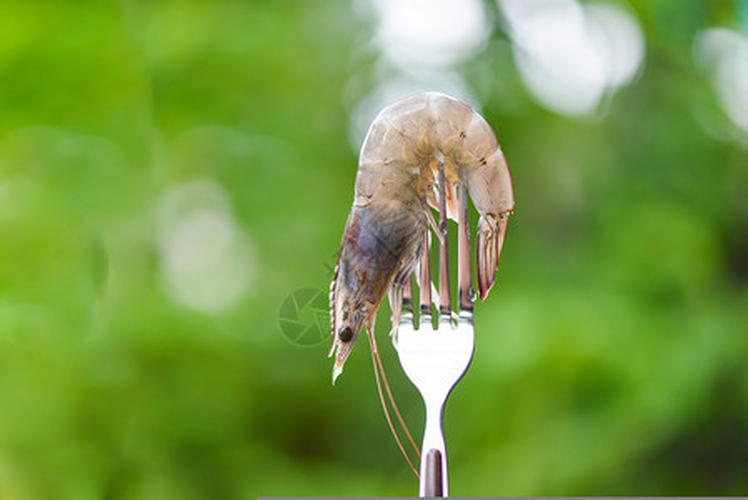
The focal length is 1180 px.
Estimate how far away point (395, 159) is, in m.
0.39
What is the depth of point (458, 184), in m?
0.40
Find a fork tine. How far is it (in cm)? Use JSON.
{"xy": [443, 250], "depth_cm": 36.0}
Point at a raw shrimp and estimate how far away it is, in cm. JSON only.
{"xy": [407, 205], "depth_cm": 38.5}
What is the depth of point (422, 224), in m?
0.39
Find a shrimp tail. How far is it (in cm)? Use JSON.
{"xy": [488, 250], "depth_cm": 39.0}
